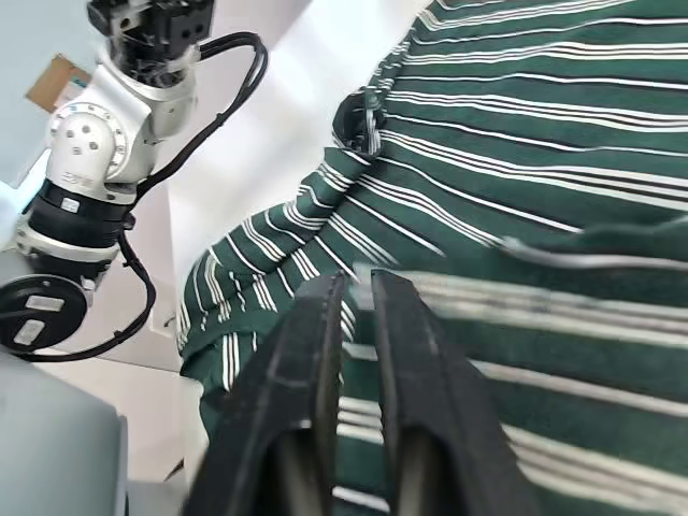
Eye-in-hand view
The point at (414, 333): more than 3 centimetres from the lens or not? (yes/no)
yes
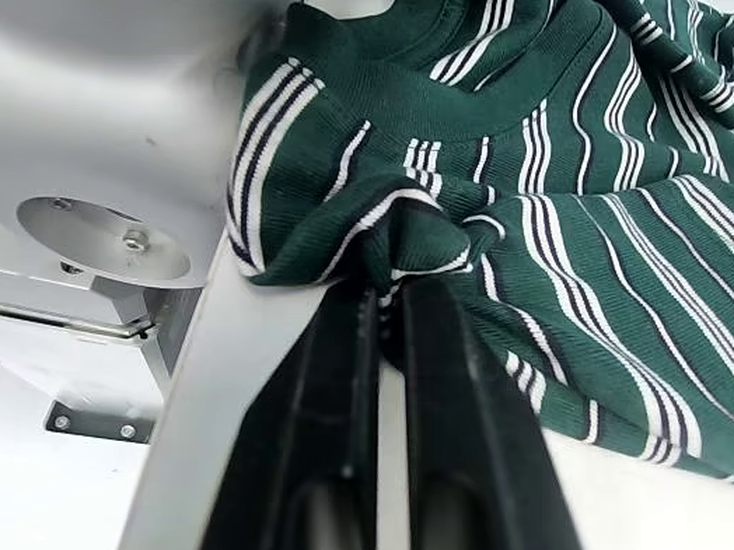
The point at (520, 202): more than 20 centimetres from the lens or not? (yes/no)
no
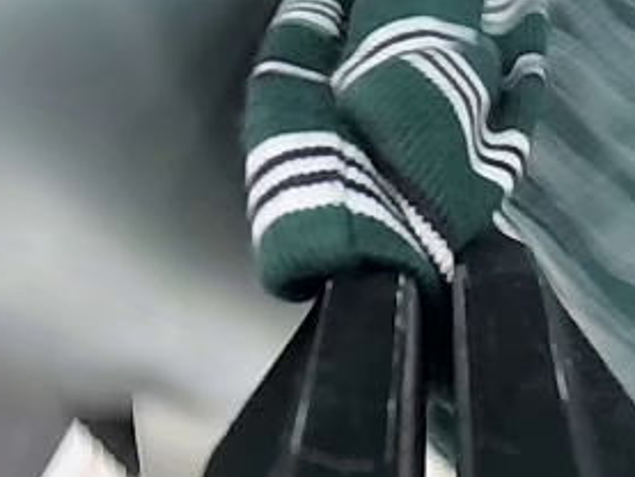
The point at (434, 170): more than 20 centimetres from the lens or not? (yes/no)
no
